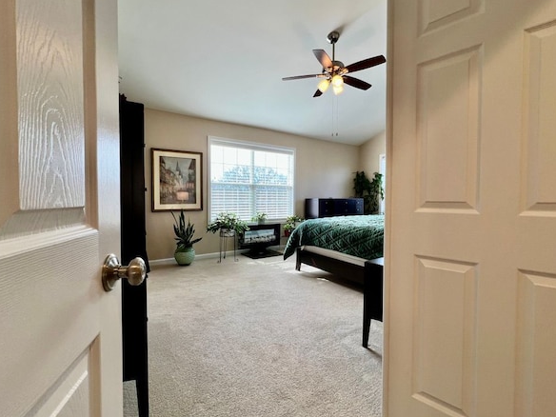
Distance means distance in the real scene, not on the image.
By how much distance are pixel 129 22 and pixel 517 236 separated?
3.61m

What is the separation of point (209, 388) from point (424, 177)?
1632 millimetres

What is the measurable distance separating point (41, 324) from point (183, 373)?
1.65 m

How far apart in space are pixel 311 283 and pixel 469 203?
2.75 metres

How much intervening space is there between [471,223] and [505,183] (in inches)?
7.0

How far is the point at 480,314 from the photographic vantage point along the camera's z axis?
3.34 feet

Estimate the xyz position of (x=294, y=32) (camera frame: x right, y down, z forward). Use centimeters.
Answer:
(19, -202, 313)

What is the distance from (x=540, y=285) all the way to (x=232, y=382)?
160 centimetres

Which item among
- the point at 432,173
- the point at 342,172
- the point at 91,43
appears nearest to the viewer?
the point at 91,43

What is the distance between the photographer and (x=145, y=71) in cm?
366

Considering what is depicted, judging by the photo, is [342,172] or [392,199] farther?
[342,172]

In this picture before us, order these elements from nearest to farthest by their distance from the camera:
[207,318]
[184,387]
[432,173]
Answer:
[432,173] → [184,387] → [207,318]

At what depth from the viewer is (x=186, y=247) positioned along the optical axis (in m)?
4.54

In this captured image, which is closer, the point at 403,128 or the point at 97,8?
the point at 97,8

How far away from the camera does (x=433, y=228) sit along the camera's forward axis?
3.68ft

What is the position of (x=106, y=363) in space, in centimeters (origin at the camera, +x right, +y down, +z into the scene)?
(-37, 33, 61)

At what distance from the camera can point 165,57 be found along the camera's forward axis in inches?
134

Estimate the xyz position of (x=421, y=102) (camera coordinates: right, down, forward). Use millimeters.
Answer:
(612, -453, 1147)

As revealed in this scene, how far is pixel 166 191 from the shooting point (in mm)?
4636

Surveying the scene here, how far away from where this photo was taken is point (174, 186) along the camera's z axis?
471cm

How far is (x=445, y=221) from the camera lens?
1.09 meters

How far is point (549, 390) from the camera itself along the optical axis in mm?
892

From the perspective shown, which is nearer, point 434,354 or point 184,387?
point 434,354
